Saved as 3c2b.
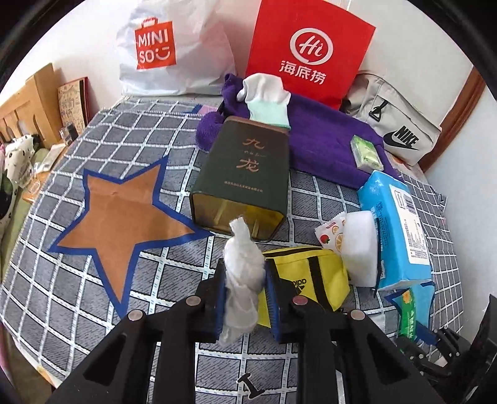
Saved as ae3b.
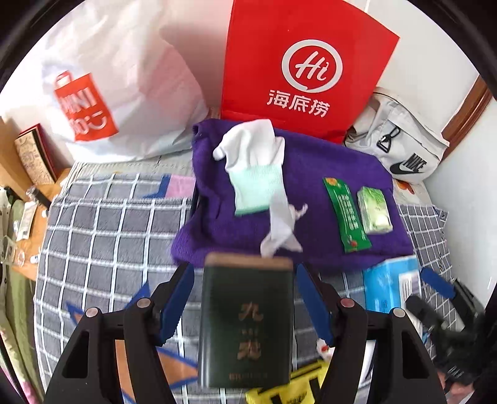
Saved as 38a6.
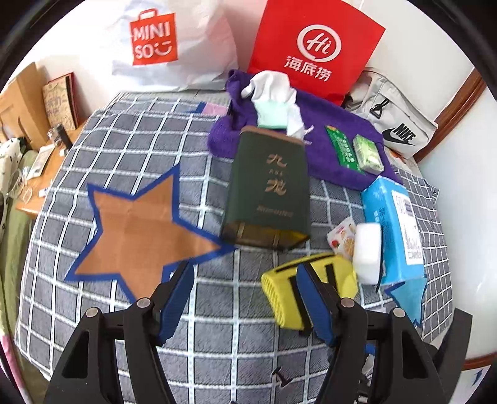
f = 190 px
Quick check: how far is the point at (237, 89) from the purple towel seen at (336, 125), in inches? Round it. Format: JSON {"estimate_in": 9}
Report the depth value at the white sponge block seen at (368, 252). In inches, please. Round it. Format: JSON {"estimate_in": 7}
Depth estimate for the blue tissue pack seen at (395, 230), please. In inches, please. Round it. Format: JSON {"estimate_in": 8}
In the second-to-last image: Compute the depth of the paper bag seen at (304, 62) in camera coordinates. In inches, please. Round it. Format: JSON {"estimate_in": 7}
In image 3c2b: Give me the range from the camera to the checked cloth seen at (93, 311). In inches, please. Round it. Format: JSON {"estimate_in": 5}
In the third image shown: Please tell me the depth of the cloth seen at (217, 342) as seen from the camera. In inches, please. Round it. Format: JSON {"estimate_in": 6}
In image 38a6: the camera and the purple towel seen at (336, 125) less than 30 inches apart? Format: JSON {"estimate": true}
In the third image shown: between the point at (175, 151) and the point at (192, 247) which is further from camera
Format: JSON {"estimate": "point at (175, 151)"}
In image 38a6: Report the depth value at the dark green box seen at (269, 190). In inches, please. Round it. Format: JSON {"estimate_in": 7}
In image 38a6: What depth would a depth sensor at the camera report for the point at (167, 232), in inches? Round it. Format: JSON {"estimate_in": 7}
